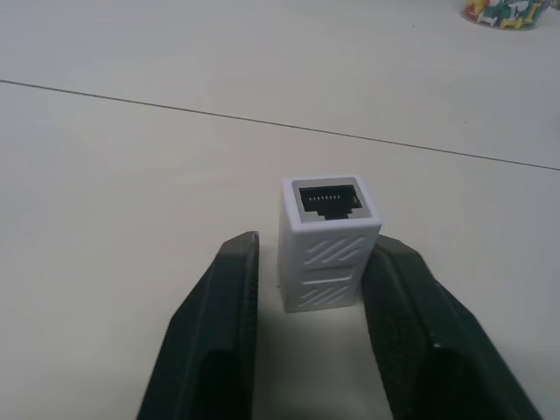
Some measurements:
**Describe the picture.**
A small white network coupler stands on a pale surface between two black gripper fingers, with part of a colourful object at the top right.

**distance from camera to the small white plastic coupler at x=328, y=241? Use millimetres. Answer in a sentence.**
The depth is 81 mm.

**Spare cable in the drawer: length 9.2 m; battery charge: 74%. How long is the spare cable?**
9.2 m

**depth from camera for the spot at pixel x=540, y=179
Use millimetres. Tell me briefly.**
Roughly 150 mm.

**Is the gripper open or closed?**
Open

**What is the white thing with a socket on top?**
A network cable coupler

